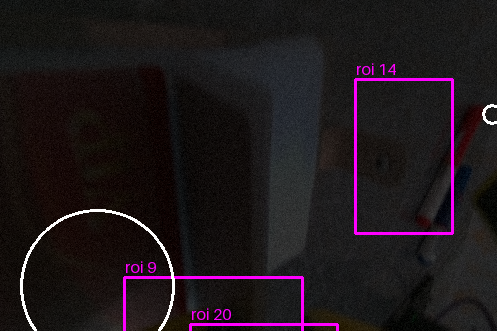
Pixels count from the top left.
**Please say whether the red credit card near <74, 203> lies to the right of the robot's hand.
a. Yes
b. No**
b

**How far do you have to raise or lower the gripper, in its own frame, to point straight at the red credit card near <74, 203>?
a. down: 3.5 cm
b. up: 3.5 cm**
b

